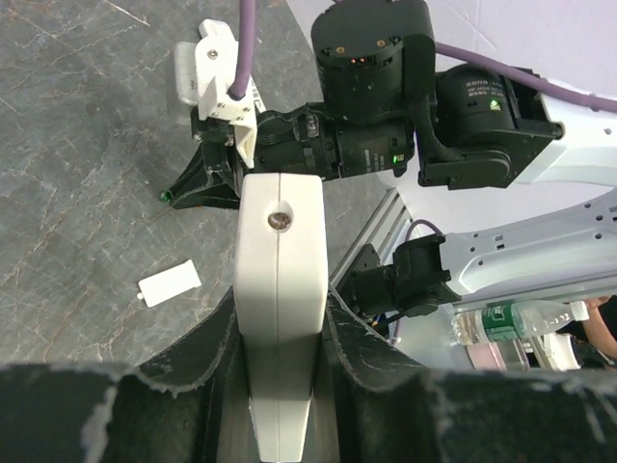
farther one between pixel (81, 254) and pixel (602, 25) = pixel (602, 25)
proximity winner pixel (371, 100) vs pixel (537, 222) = pixel (371, 100)
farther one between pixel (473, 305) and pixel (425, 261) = pixel (473, 305)
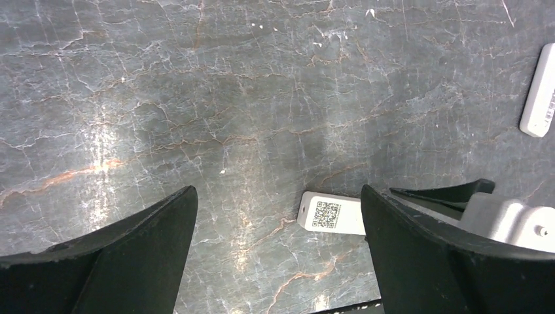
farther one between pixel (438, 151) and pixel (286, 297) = pixel (438, 151)
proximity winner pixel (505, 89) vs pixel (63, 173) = pixel (63, 173)
